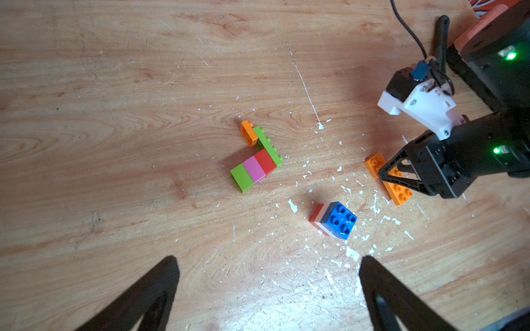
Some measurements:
The remaining forward travel before the fingers are even with the green brick at x=241, y=177 is 150 mm.
The forward distance from the fingertips along the tool axis to the small orange lego brick at x=247, y=127 is 199 mm.
Relative to the jaws, the side-to-side position of the green brick at x=241, y=177 is 35 mm to the left.
I need to move sideways to line up with the small orange lego brick at x=247, y=127, and the move is 29 mm to the left.
